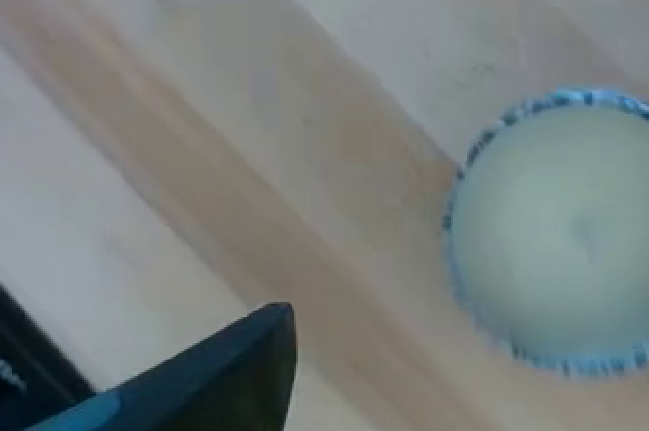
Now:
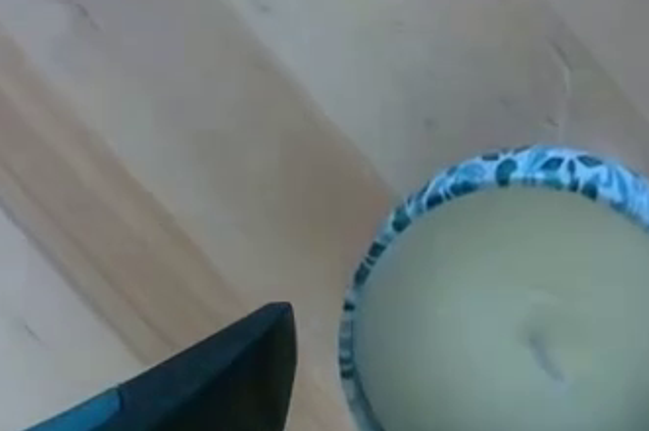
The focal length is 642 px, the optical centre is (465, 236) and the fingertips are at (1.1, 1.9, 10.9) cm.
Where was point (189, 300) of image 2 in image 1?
[258, 221]
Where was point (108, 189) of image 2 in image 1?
[191, 135]
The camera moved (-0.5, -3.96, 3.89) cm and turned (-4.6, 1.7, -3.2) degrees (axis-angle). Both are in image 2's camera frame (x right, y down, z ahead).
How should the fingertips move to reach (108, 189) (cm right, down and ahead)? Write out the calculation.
Match in image 1: (191, 135)
Lens distortion: small
With the camera's turn undone = (191, 135) rotated by (4.6, -1.7, 3.2) degrees = (171, 63)
Shift in y = 63 - 189 = -126 px
Pixels from centre = 63 - 236 = -173 px
Depth = (focal length · move down - pixels from centre · move ahead) / shift = (642 · (-3.96) - (-173) · 3.89) / (-126) = (-2542.32 - (-672.97)) / (-126) = -1869.35 / (-126) = 14.8 cm
Right of the camera = (x - centre x) · depth / focal length = (108 - 465) · 14.8 / 642 = -8.2 cm
Down from the camera = (y - centre y) · depth / focal length = (189 - 236) · 14.8 / 642 = -1.1 cm
From the fingertips = (right, down, depth) - fingertips = (-8.2, -1.1, 14.8) - (1.1, 1.9, 10.9) = (-9.3, -3.0, 3.9) cm
Between the fingers? no
